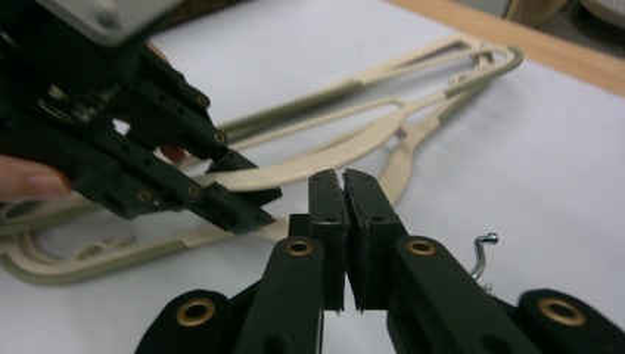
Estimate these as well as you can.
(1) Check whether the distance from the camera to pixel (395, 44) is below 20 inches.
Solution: yes
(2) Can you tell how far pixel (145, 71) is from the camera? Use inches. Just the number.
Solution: 6.2
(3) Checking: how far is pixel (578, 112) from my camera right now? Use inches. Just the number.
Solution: 9.8
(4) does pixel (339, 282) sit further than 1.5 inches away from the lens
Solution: yes
